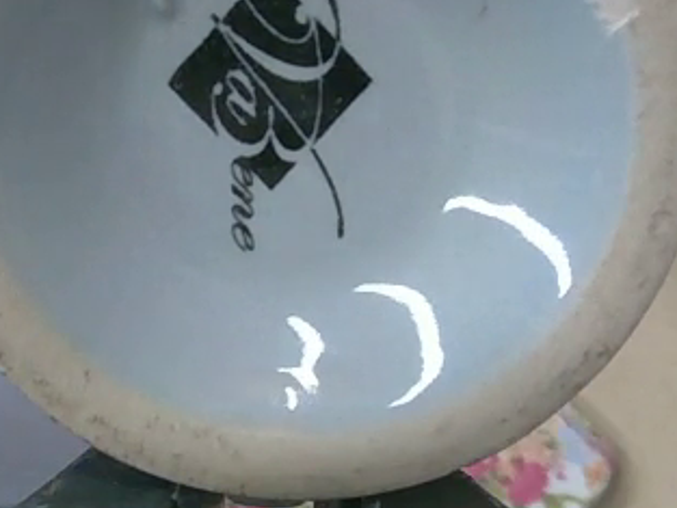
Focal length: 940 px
[request] Is the surface at (182, 89) out past 6 centimetres from the camera? (Y/N)
[reply] Y
[request] The surface at (539, 366) is how far from the camera? Roughly is fine. Tell me briefly.
[reply] Around 8 centimetres.
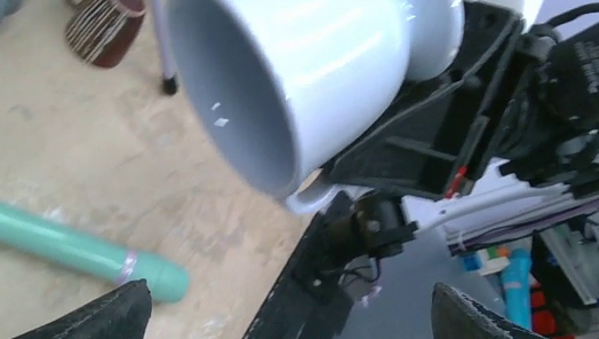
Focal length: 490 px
[request] Is the surface at (397, 50) out past 7.7 centimetres from the camera? (Y/N)
[reply] Y
[request] The surface at (598, 263) is how far from the camera? Roughly is fine. Tell me briefly.
[reply] Around 139 centimetres.
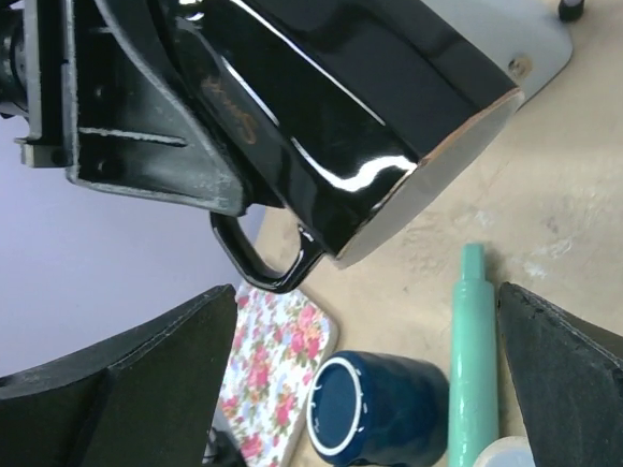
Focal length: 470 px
[request] Is the surface at (120, 117) out past 8.7 centimetres from the camera? (Y/N)
[reply] Y
[request] The surface at (300, 196) is how far from the camera? Roughly is fine. Tell me briefly.
[reply] Around 14 centimetres.
